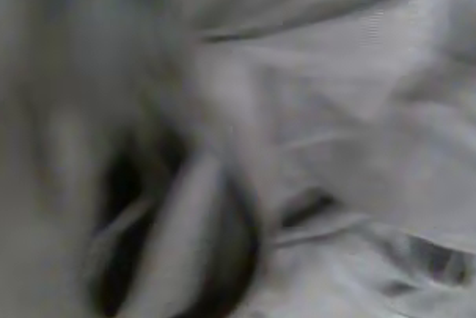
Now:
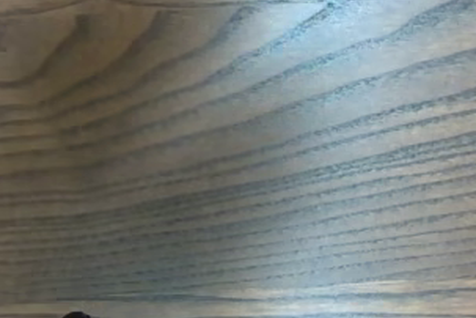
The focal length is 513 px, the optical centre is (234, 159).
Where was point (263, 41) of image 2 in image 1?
out of view
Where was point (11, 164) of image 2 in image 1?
out of view
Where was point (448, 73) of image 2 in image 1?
out of view
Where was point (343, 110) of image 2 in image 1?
out of view
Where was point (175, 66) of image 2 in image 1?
out of view
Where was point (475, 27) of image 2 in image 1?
out of view
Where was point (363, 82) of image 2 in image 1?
out of view
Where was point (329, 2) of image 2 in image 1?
out of view
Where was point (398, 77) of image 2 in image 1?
out of view
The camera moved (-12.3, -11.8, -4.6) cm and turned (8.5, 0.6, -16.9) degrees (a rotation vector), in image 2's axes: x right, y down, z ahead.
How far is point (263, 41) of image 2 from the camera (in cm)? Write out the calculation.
In image 1: out of view, so can't triangulate
Estimated depth ≈ 19.8 cm
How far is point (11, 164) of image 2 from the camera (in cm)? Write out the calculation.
In image 1: out of view, so can't triangulate
Estimated depth ≈ 20.9 cm
